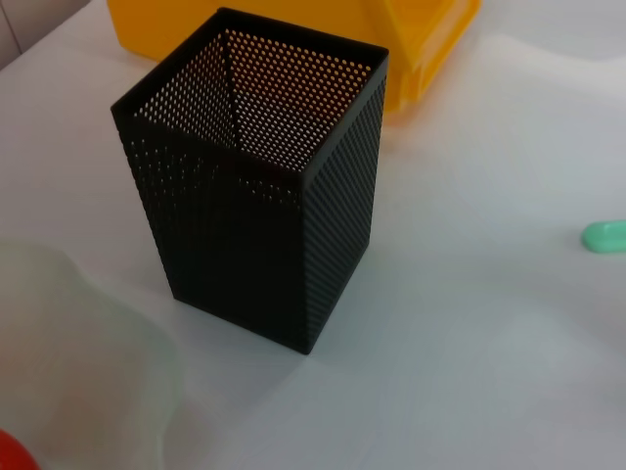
I need to know: is pixel (532, 61) nearer the camera than pixel (349, 150) is? Yes or no? No.
In terms of distance to the camera, which is greater: pixel (212, 342) or pixel (78, 164)? Pixel (78, 164) lies farther out.
Estimate depth: pixel (373, 15). Roughly is fine. I'd estimate 285 mm.
So how far away from us is pixel (452, 225) in this picture? Roughly is fine. About 303 mm.
What is the depth value of pixel (403, 224)? Roughly is fine. Looks like 305 mm.
Roughly how far is pixel (452, 225) from pixel (532, 61) in the actual scene? Roughly is fine. It comes to 161 mm.
